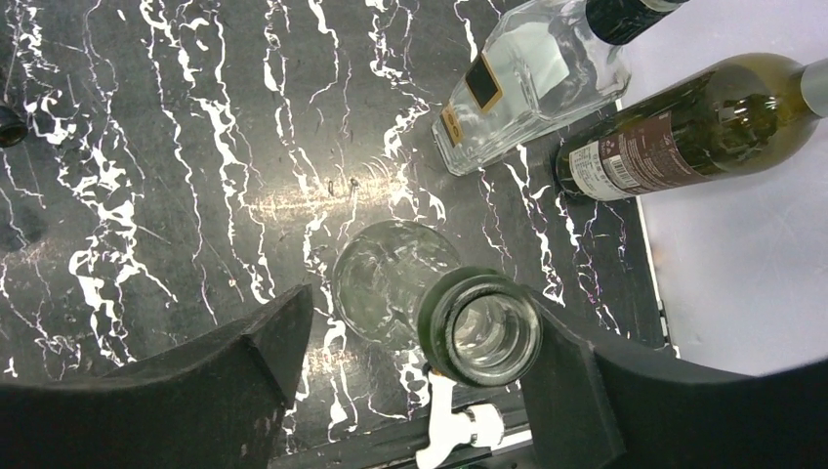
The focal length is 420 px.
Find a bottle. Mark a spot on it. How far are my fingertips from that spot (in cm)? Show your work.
Where the fingertips would meet: at (409, 293), depth ~ 14.9 cm
Bottle: at (725, 124), depth ~ 25.0 cm
Forward = object depth - fingertip depth = 25.0 - 14.9 = 10.1 cm
Right of the fingertips ~ 18.7 cm
Down from the fingertips ~ -8.7 cm
Total distance = sqrt(forward**2 + right**2 + down**2) = sqrt(10.1**2 + 18.7**2 + (-8.7)**2) = 23.0 cm
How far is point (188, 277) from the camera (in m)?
0.370
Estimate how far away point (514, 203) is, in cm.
42.5
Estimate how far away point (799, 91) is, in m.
0.223
